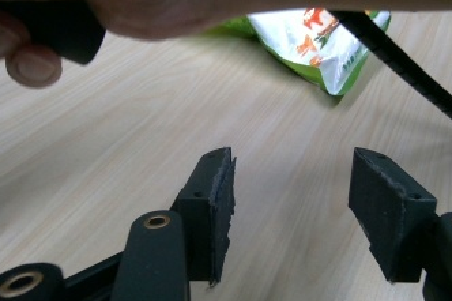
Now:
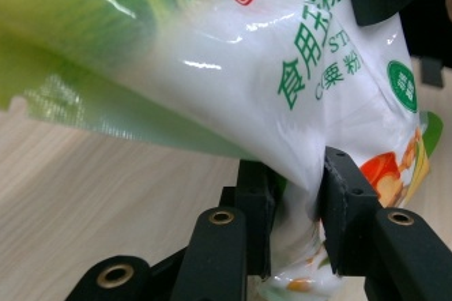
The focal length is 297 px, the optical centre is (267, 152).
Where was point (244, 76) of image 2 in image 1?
out of view
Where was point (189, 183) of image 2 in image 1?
[228, 48]
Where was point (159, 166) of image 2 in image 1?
[210, 41]
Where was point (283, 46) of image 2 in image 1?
out of view
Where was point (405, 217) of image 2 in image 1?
on the gripper
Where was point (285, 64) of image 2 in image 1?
out of view
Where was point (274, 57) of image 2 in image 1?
out of view
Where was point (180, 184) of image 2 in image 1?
[222, 49]
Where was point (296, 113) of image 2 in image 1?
out of view
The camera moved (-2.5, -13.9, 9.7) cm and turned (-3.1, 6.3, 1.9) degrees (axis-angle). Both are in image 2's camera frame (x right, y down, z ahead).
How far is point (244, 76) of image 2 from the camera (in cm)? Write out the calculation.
Match in image 1: out of view, so can't triangulate
Depth ≈ 6.6 cm
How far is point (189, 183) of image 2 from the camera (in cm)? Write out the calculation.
Match in image 1: (228, 48)
Lens distortion: small
With the camera's turn undone = (228, 48) rotated by (3.1, -6.3, -1.9) degrees = (189, 29)
Disparity in y = 29 - 183 = -154 px
Pixels from centre = 29 - 152 = -123 px
Depth = (focal length · move down - pixels from centre · move ahead) / disparity = (297 · (-13.9) - (-123) · 9.7) / (-154) = (-4128.3 - (-1193.1)) / (-154) = -2935.2 / (-154) = 19.1 cm
